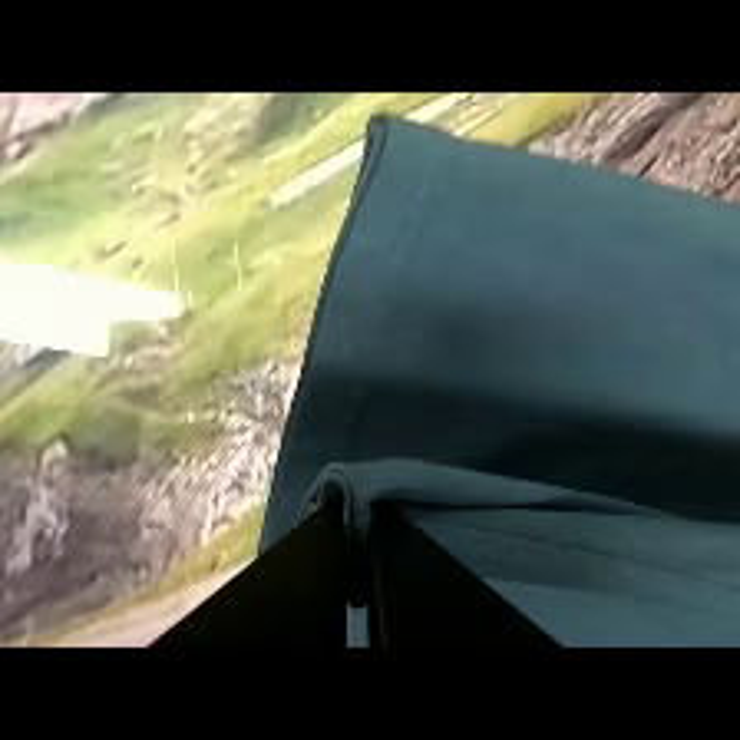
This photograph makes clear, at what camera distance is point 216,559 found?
253 millimetres

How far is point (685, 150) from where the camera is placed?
0.240m

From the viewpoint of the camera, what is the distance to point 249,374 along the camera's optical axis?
0.238 metres

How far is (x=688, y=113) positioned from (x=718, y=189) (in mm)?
25

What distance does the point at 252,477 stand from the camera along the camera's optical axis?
247 mm

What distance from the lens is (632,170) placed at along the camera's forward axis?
0.783ft

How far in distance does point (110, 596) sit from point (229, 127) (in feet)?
0.487

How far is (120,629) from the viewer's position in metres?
0.255

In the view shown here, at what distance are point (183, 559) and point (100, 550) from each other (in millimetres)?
26

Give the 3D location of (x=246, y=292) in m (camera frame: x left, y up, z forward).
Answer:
(0.029, 0.026, 0.232)

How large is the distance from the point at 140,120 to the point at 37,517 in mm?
121

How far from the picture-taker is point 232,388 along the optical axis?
0.238 meters

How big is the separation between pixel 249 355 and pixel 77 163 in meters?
0.071

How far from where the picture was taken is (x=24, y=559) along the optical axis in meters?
0.244

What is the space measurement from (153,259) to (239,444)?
0.201 feet

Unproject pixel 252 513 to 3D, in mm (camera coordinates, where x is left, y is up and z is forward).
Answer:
(29, -41, 251)

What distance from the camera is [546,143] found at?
0.763 ft

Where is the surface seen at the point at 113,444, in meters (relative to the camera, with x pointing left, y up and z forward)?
(0.069, -0.019, 0.238)
